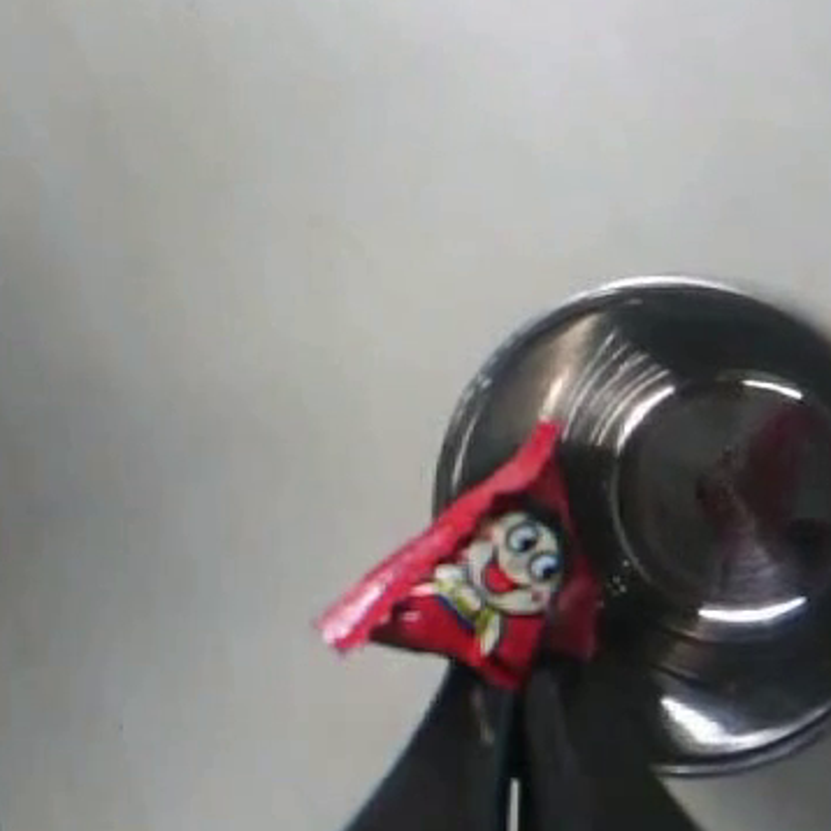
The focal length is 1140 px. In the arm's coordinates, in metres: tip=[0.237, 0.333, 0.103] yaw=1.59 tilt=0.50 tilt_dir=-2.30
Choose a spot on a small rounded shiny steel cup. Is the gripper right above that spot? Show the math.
Small rounded shiny steel cup: at (760, 525)
Going straight down, the gripper lands at: (699, 604)
Gap right in the picture ≈ 0.010 m
Gap up in the picture ≈ 0.015 m
Picture right, in the arm's axes = (cos(yaw), sin(yaw)) = (cos(1.59), sin(1.59)) = (-0.019, 1.000)
Picture up, in the arm's axes = (-sin(yaw), cos(yaw)) = (-1.000, -0.019)
Move = gap right * picture right + gap up * picture up = 0.010 * (-0.019, 1.000) + 0.015 * (-1.000, -0.019) = (-0.015, 0.010) m
Target = tip + move = (0.237, 0.333) + (-0.015, 0.010) = (0.222, 0.343) m
Distance to move = sqrt((-0.015)^2 + 0.010^2) = 0.018 m
Lined up (within 0.02 m)? 0.018 < 0.02, so yes
